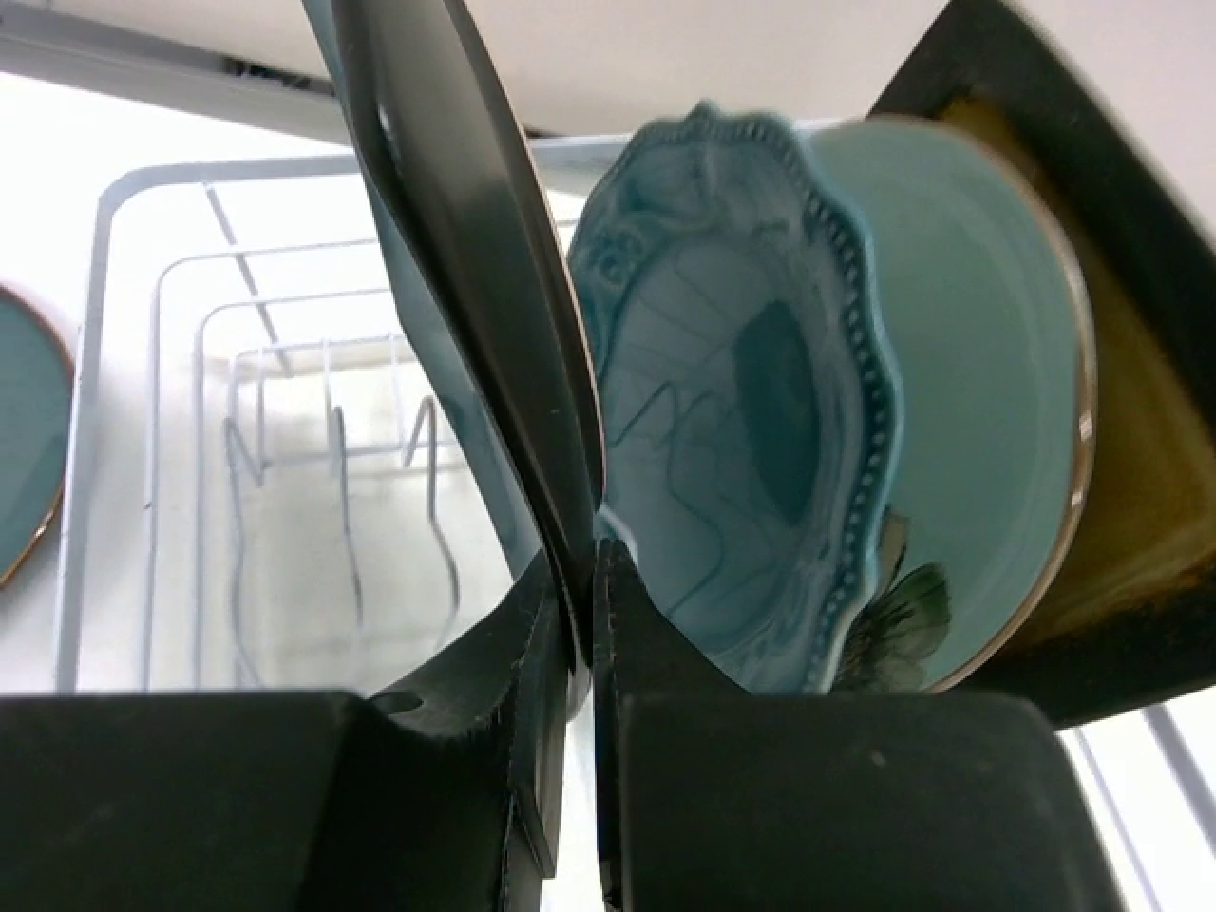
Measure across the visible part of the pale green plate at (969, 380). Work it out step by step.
Physical size ≈ 14.0 cm
Edge pixels: (924, 122), (1033, 608)
Size in pixels = √((1033 − 924)² + (608 − 122)²) = 498 px
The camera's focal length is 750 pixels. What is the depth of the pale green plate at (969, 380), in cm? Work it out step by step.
Distance from the camera = focal length × physical size ÷ size in pixels = 750 × 14.0 ÷ 498 = 21.1 cm
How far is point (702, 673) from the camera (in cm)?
8.3
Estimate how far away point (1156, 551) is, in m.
0.175
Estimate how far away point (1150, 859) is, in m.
0.313
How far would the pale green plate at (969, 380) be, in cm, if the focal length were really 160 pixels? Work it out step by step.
Distance from the camera = focal length × physical size ÷ size in pixels = 160 × 14.0 ÷ 498 = 4.5 cm
